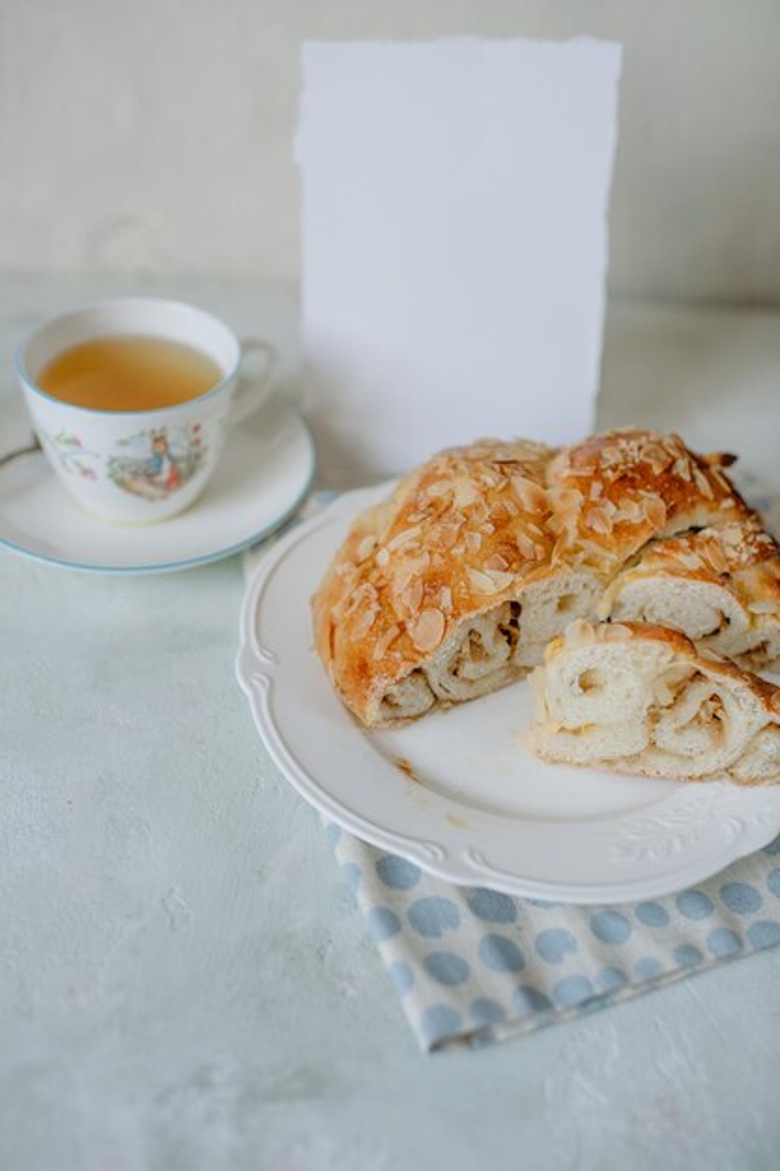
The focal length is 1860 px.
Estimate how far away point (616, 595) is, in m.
0.65
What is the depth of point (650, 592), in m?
0.65
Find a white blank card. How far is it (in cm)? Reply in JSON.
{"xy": [451, 242], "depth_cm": 73.1}
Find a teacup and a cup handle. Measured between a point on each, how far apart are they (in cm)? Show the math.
Teacup: at (139, 438), depth ≈ 70.2 cm
Cup handle: at (253, 382), depth ≈ 78.0 cm
Gap in the image plane ≈ 4.8 cm
Depth gap = 78.0 - 70.2 = 7.8 cm
Distance = sqrt(gap in the image plane^2 + depth gap^2) = sqrt(4.8^2 + 7.8^2) = 9.2 cm
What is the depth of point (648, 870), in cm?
59.1
